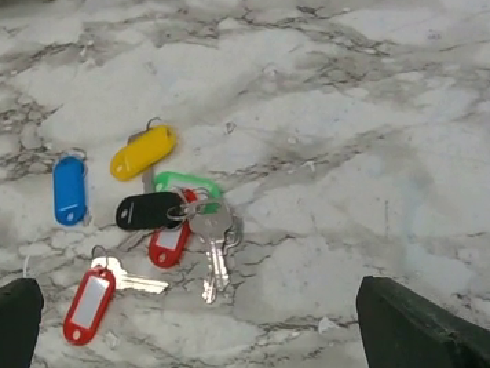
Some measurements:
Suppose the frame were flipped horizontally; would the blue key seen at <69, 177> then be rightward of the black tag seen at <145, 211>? yes
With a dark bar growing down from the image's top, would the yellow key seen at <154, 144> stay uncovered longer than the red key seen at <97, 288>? no
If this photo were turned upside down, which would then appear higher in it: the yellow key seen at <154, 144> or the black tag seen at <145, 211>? the black tag
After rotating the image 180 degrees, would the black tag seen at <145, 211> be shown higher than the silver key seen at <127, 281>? no
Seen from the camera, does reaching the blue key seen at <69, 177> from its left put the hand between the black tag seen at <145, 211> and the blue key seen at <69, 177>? no
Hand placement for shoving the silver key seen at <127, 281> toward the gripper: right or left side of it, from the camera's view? left
